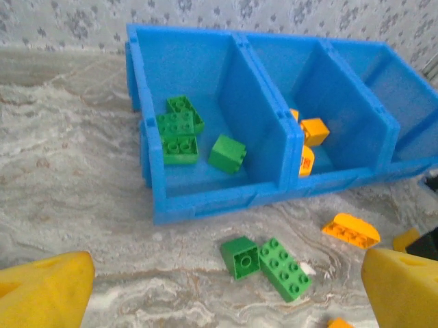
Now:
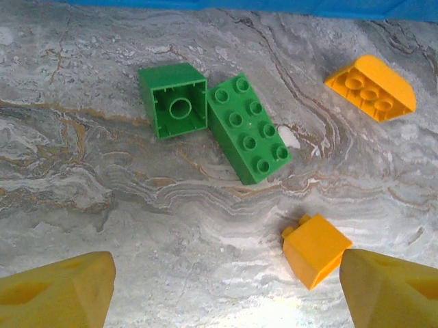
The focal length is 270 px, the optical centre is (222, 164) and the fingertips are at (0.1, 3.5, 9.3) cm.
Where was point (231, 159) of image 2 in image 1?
[276, 287]
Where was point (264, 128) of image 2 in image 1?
[291, 266]
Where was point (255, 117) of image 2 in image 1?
[285, 260]
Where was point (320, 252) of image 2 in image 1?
out of view
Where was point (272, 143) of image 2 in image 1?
[298, 273]
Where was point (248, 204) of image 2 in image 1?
[292, 316]
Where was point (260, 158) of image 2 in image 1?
[293, 284]
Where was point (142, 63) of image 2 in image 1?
[220, 239]
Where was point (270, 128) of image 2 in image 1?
[295, 265]
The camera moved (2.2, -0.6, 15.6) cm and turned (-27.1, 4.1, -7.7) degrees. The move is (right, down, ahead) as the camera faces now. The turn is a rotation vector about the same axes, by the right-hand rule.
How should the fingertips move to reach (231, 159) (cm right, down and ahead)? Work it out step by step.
In image 1: (276, 287)
Lens distortion: small
With the camera's turn undone = (276, 287) rotated by (27.1, -4.1, 7.7) degrees = (245, 156)
Shift in x = 245 - 231 = 14 px
Pixels from centre = 245 - 222 = 23 px
Depth = (focal length * move right - pixels from centre * move ahead) / shift = (270 * 2.2 - 23 * 15.6) / 14 = (594 - 358.8) / 14 = 235.2 / 14 = 16.8 cm
Right of the camera = (x - centre x) * depth / focal length = (231 - 222) * 16.8 / 270 = 0.6 cm
Down from the camera = (y - centre y) * depth / focal length = (159 - 164) * 16.8 / 270 = -0.3 cm
From the fingertips = (right, down, depth) - fingertips = (0.6, -0.3, 16.8) - (0.1, 3.5, 9.3) = (0.5, -3.8, 7.5) cm
If I closed now, would that point be between the fingertips? no
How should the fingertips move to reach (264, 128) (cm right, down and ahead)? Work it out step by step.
In image 1: (291, 266)
Lens distortion: small, but the shift is too small to rely on once the turn is undone
Estimated depth: about 16.3 cm
Right of the camera = (x - centre x) * depth / focal length = (264 - 222) * 16.3 / 270 = 2.5 cm
Down from the camera = (y - centre y) * depth / focal length = (128 - 164) * 16.3 / 270 = -2.2 cm
From the fingertips = (right, down, depth) - fingertips = (2.5, -2.2, 16.3) - (0.1, 3.5, 9.3) = (2.4, -5.7, 7.0) cm
If I closed now, would that point be between the fingertips? no
